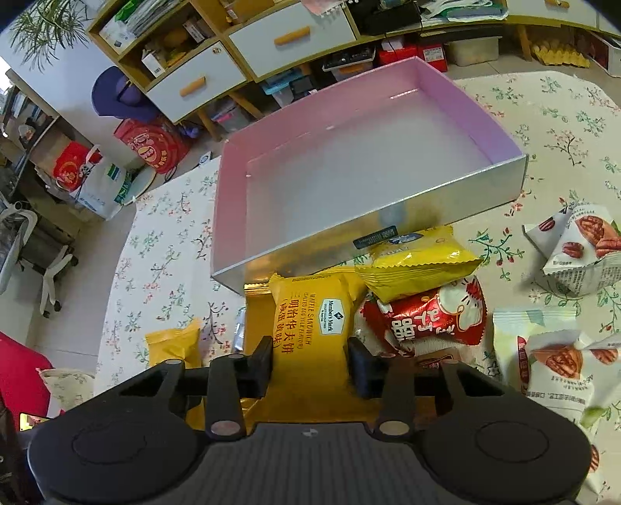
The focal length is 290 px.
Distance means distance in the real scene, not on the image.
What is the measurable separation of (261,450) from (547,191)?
0.838ft

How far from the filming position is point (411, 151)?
0.24m

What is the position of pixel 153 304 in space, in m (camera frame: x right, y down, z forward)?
(-0.192, 0.036, 0.312)

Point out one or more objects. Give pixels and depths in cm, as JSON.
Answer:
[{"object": "empty pink-lined box", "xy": [368, 218], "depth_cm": 17.6}, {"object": "yellow bag", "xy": [415, 264], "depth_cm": 14.3}, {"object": "red packet", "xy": [434, 319], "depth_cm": 14.3}]

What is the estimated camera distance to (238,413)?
0.204ft

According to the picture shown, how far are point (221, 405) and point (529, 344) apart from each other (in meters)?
0.16

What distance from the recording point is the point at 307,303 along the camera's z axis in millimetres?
139

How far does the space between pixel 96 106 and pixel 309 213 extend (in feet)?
3.82

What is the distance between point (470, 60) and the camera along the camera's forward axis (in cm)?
68.4

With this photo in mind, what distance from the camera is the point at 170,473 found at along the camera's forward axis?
38mm

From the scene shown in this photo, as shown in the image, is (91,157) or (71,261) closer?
(91,157)

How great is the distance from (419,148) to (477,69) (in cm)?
87.2

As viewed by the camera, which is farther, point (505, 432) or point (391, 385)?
point (391, 385)

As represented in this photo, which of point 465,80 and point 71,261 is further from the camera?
point 71,261

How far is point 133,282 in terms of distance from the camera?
35.4 cm

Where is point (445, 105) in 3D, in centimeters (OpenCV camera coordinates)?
(13.7, -17.3, 23.5)

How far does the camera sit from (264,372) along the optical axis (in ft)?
0.34

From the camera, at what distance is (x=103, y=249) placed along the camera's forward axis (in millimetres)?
1263
